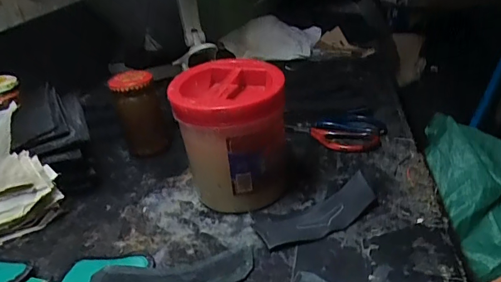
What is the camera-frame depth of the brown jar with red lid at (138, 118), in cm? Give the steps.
Edges: (126, 70), (154, 155)
Real size across the line of sight ≈ 12.5 cm
Apparent size = √((154 - 126)² + (155 - 70)²) = 89 px
Focal length ≈ 420 px
Depth = focal length × real size / apparent size = 420 × 12.5 / 89 = 59.0 cm
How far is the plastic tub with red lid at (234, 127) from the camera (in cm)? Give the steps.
Edges: (227, 59), (227, 213)
Real size across the line of sight ≈ 17.3 cm
Apparent size = 213 - 59 = 154 px
Depth = focal length × real size / apparent size = 420 × 17.3 / 154 = 47.2 cm
